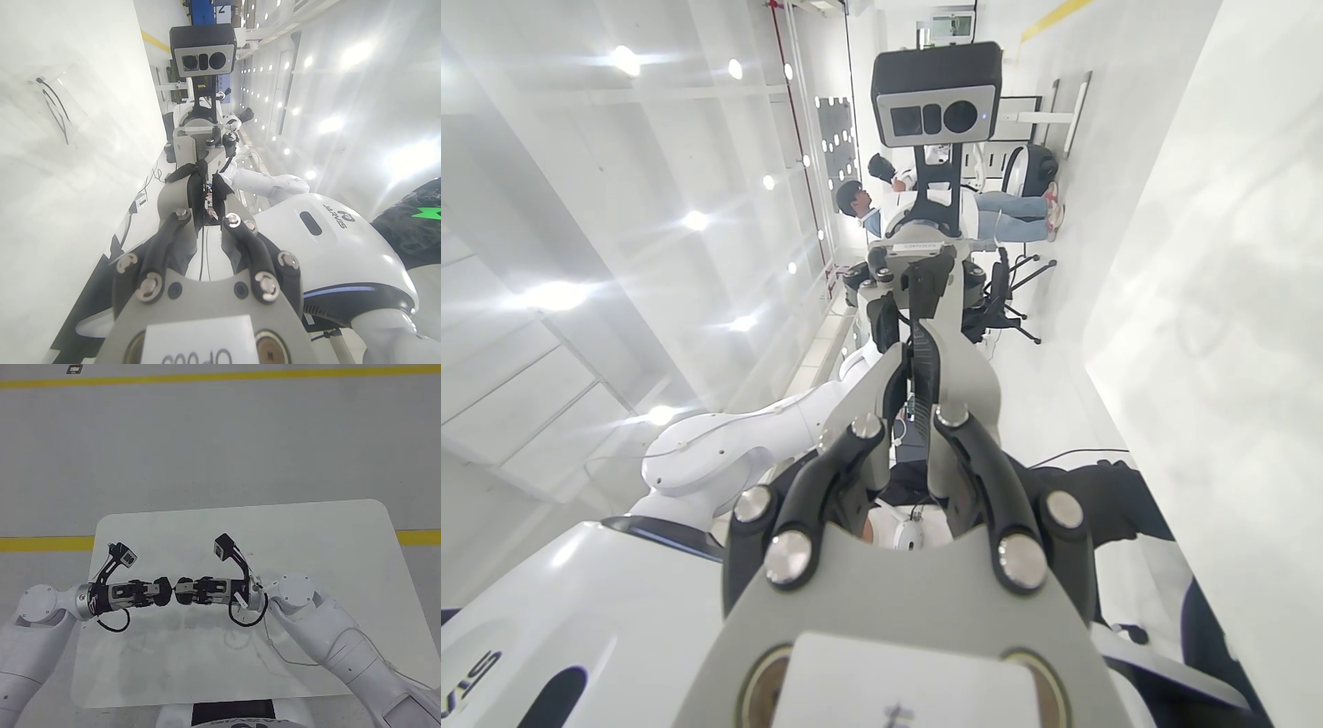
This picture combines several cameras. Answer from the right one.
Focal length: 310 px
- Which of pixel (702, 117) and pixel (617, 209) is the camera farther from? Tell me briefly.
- Pixel (702, 117), it's more distant.
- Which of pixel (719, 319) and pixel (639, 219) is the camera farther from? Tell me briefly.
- Pixel (719, 319), it's more distant.
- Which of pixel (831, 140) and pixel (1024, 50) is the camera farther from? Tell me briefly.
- Pixel (831, 140), it's more distant.
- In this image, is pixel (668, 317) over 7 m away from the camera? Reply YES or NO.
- NO
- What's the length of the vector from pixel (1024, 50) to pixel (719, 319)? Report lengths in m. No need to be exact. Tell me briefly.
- Estimated: 4.6 m.
